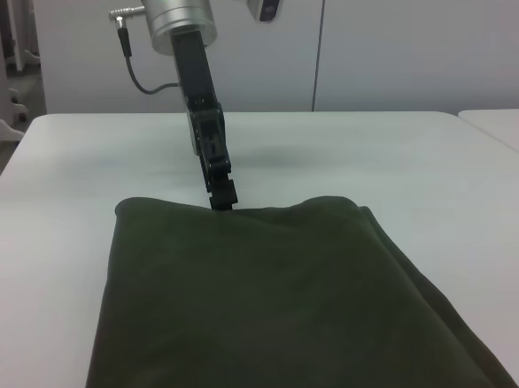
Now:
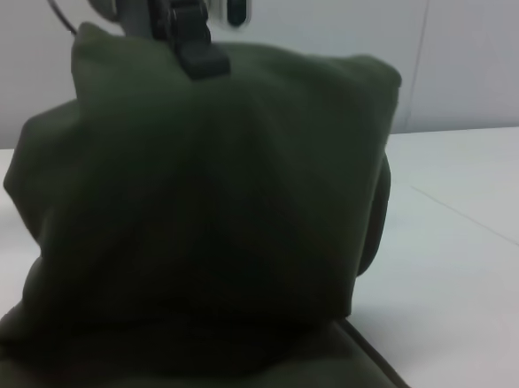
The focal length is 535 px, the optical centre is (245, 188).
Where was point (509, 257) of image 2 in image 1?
out of view
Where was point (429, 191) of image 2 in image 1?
out of view
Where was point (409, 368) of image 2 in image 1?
out of view
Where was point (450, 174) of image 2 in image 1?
out of view
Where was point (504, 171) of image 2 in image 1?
out of view
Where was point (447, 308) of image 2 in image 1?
out of view
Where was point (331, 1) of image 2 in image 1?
out of view
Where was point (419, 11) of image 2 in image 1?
out of view
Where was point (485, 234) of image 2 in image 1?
out of view
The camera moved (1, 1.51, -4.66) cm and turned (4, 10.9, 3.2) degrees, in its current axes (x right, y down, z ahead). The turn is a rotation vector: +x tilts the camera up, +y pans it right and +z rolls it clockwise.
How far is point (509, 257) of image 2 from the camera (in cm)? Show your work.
In image 1: out of view, so can't triangulate
Estimated depth ~ 50.9 cm
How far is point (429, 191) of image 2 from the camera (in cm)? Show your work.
In image 1: out of view, so can't triangulate
Estimated depth ~ 68.6 cm
